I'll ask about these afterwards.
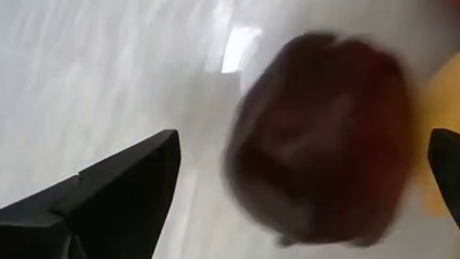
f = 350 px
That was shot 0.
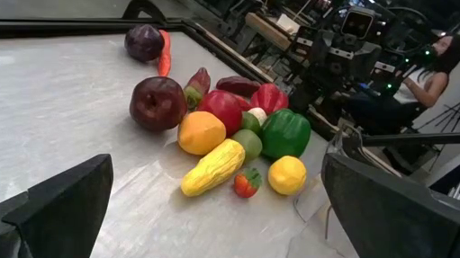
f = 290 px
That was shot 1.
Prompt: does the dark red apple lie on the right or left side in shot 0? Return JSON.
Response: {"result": "right"}

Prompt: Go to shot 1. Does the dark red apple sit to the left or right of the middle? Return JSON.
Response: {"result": "left"}

